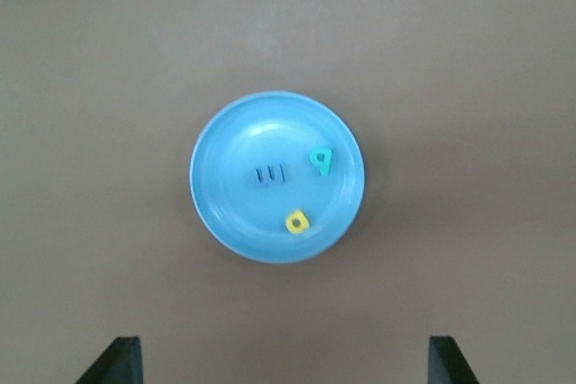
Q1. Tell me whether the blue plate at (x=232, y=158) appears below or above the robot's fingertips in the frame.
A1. In the frame, the blue plate at (x=232, y=158) is above the robot's fingertips.

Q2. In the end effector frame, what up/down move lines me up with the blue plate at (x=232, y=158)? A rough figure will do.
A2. The tool-frame vertical offset from the gripper line to the blue plate at (x=232, y=158) comes out to 3 cm up.

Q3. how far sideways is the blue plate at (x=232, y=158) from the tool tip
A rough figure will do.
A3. Measured left/right from the fingertips, the blue plate at (x=232, y=158) sits 9 cm to the left.

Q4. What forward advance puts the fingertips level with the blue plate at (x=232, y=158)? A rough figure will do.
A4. The blue plate at (x=232, y=158) lies ahead of the gripper tips, along the gripper axis, by 41 cm.

